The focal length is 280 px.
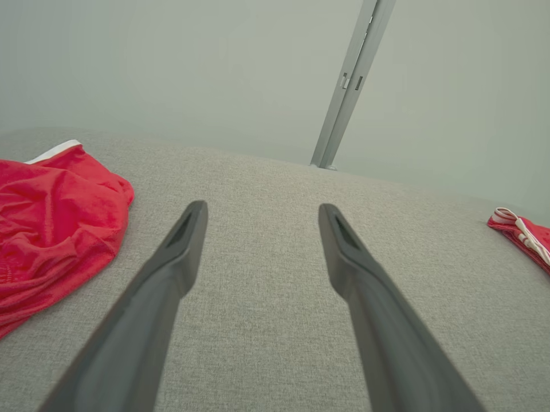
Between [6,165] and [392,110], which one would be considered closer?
[6,165]

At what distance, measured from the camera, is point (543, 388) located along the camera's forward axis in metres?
0.23

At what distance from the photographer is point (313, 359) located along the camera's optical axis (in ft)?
0.66

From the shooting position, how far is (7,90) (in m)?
0.49

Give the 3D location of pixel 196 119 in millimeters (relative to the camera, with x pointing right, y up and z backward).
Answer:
(-175, 192, -610)

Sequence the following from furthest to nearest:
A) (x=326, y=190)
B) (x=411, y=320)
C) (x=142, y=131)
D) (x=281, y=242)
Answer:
1. (x=142, y=131)
2. (x=326, y=190)
3. (x=281, y=242)
4. (x=411, y=320)

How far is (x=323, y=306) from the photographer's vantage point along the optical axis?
0.774 feet

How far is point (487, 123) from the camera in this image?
0.77 m

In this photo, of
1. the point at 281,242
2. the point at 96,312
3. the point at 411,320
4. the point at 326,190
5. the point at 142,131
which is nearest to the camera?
the point at 411,320

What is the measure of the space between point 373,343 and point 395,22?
722 mm

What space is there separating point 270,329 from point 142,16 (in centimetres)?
55.5

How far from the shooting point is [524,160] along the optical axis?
844mm

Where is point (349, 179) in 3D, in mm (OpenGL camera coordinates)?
(116, 41, -449)

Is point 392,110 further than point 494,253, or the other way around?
point 392,110

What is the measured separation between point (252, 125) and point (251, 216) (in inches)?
15.64

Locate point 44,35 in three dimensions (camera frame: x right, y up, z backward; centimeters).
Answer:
(-41.1, 30.5, -44.8)

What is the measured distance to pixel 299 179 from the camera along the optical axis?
40.7cm

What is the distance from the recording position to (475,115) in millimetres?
749

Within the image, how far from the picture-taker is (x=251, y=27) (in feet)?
1.73

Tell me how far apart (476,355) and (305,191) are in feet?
0.78

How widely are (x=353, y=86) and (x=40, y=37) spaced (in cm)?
63.4

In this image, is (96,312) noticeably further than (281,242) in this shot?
No

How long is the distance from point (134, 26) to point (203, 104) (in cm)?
18.8
